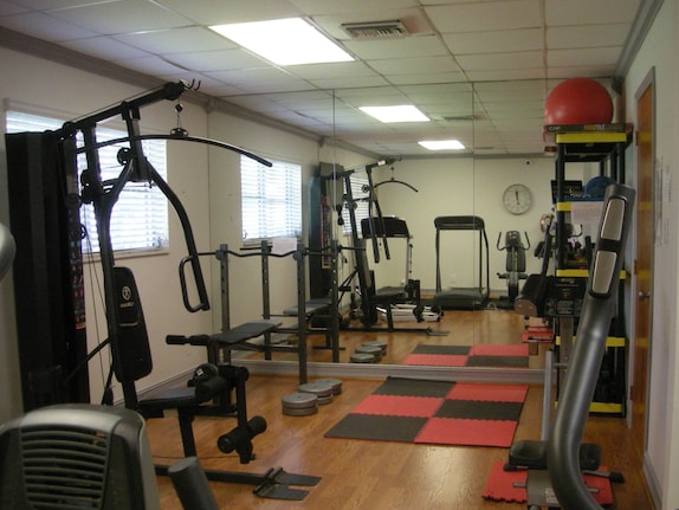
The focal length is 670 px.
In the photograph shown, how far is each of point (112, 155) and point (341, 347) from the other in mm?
2615

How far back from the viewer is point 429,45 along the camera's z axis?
406 cm

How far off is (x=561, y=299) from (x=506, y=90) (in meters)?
2.33

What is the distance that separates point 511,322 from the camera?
637 cm

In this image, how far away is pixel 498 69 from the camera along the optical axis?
15.7ft

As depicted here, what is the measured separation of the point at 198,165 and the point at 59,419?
501 cm

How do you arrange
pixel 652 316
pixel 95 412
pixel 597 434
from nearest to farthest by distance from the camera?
pixel 95 412, pixel 652 316, pixel 597 434

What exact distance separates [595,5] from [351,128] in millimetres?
3175

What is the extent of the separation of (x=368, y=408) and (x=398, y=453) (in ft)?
2.88

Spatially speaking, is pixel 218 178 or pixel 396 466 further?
pixel 218 178

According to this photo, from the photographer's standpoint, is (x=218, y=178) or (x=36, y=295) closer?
(x=36, y=295)

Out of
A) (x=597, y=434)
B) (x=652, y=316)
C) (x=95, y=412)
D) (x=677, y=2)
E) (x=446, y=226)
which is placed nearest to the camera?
(x=95, y=412)

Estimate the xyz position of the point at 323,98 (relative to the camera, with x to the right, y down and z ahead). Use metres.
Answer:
(-0.13, -1.31, 5.63)

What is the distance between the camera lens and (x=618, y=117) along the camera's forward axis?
4.85 meters

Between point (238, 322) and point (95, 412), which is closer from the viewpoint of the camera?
point (95, 412)

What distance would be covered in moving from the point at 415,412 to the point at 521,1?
263 cm

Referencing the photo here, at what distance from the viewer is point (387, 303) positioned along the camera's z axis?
612cm

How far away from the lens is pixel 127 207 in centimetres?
470

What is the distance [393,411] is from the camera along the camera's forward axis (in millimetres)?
4533

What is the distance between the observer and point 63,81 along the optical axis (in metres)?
4.08

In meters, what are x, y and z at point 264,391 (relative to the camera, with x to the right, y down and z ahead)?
(-0.58, 1.05, 5.19)

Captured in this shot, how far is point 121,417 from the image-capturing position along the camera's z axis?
29.7 inches

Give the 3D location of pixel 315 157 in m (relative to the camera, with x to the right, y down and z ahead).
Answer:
(-0.22, -0.89, 6.16)
